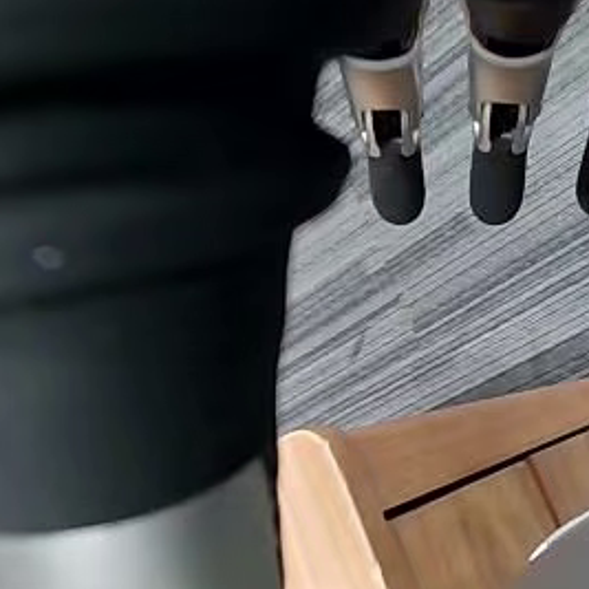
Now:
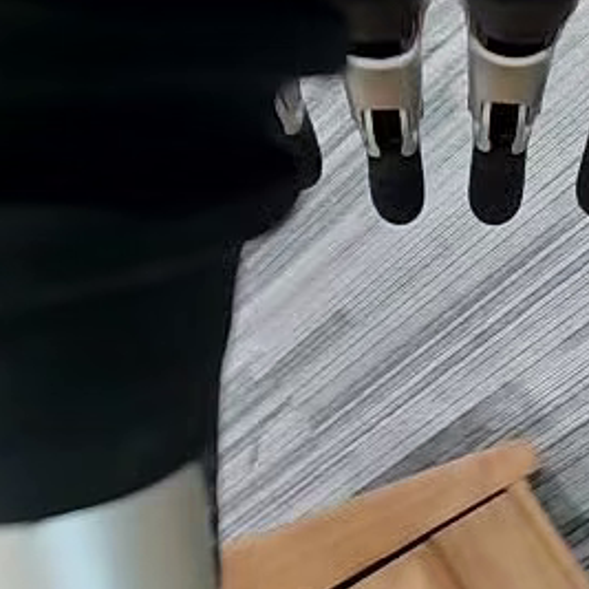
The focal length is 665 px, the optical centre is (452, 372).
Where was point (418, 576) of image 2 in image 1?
[514, 492]
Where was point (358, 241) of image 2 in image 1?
hidden
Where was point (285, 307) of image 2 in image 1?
hidden
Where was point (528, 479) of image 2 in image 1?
out of view
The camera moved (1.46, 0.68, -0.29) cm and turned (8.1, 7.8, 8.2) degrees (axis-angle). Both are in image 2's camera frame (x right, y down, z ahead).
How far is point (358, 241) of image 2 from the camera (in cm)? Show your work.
Match in image 1: hidden, so can't triangulate
Estimated depth ~ 69.9 cm
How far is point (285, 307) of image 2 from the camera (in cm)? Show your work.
Match in image 1: hidden, so can't triangulate
Estimated depth ~ 73.6 cm
